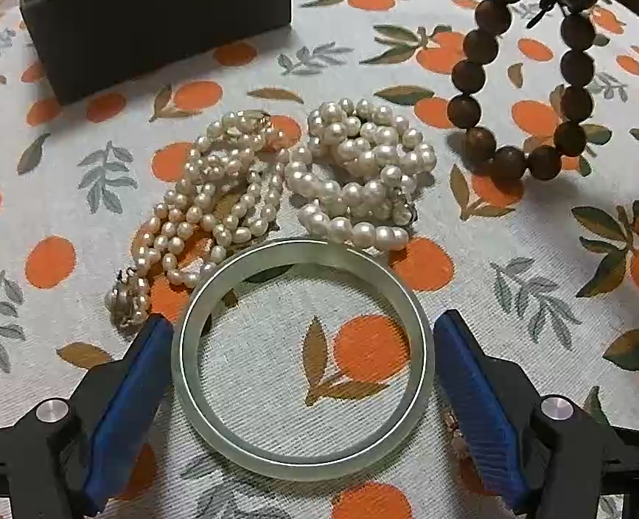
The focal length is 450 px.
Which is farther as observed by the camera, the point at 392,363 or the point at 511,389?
the point at 392,363

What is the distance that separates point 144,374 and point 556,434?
0.283ft

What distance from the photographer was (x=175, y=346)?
0.395 feet

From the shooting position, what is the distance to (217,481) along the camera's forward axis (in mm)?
108

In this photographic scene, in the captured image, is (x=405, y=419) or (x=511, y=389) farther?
(x=405, y=419)

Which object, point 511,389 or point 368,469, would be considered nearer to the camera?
point 511,389

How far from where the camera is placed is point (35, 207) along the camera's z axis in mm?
151

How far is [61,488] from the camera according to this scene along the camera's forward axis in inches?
2.31

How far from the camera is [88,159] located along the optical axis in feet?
0.538

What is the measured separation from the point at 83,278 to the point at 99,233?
0.060 ft

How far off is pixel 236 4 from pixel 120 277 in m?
0.141

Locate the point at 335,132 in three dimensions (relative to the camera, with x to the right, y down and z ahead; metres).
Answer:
(0.006, -0.045, 0.157)

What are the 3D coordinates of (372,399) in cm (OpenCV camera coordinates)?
(1.5, 3.9, 12.2)

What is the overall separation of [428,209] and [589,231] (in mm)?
67

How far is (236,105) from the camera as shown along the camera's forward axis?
18.2 cm

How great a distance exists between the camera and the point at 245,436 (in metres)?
0.115

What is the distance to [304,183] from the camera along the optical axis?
15.0cm

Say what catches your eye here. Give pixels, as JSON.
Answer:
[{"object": "pale green jade bangle", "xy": [303, 465]}, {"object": "bracelet", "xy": [528, 71]}]
